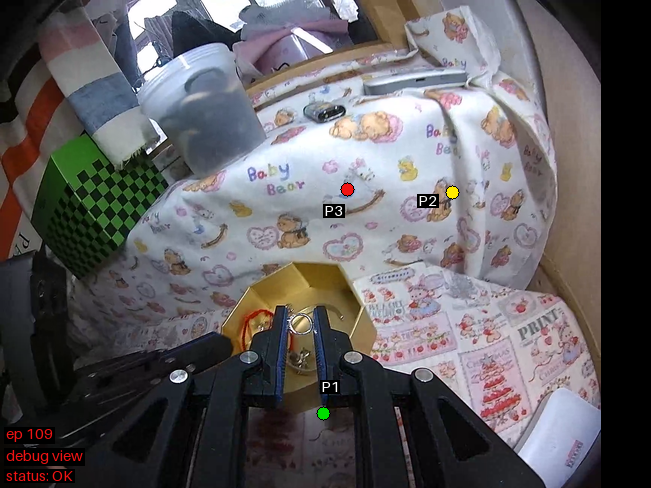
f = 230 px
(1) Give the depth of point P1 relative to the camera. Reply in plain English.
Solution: From the look of it, point P1 is 13.4 centimetres from the camera.
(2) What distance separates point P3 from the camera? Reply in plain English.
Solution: Point P3 appears at a camera distance of 15.5 centimetres.
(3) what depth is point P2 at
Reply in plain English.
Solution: In this image, the depth of point P2 is roughly 15.4 centimetres.
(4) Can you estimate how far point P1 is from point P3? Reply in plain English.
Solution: Straight-line distance, point P3 to point P1: 16.0 centimetres.
